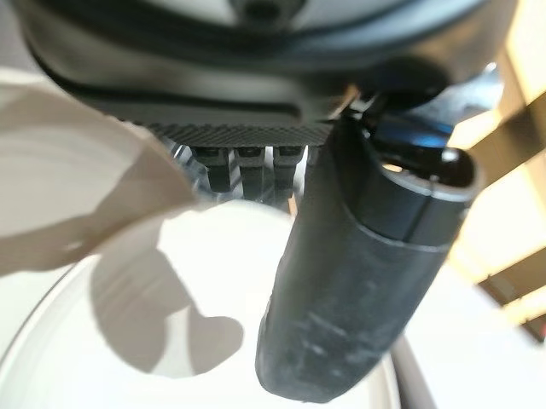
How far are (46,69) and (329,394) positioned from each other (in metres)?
0.110

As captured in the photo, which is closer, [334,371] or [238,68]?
[238,68]

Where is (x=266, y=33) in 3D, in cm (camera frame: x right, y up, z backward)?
(-0.3, 2.8, -4.0)

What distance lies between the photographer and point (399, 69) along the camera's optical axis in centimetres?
4.4

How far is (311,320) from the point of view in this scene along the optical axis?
6.7 cm

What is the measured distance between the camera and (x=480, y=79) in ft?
0.162

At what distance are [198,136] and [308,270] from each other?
56mm

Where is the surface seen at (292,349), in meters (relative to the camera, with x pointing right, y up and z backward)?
(0.002, -0.039, -0.075)

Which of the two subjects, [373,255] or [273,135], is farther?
[273,135]

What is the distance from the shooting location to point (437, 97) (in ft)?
0.168

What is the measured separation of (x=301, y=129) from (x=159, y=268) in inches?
4.83

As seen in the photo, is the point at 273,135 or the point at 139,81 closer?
the point at 139,81

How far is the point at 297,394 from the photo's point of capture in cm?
8.7

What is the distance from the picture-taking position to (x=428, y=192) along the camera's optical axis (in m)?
0.046

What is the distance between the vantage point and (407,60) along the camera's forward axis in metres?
0.043

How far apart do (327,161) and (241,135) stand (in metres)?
0.036

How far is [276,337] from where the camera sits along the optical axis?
0.077m

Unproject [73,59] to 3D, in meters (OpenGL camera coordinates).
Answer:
(-0.038, 0.028, -0.045)

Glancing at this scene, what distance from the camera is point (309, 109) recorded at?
0.181ft

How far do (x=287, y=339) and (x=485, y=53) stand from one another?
0.257 feet

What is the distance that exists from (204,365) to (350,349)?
0.124 metres
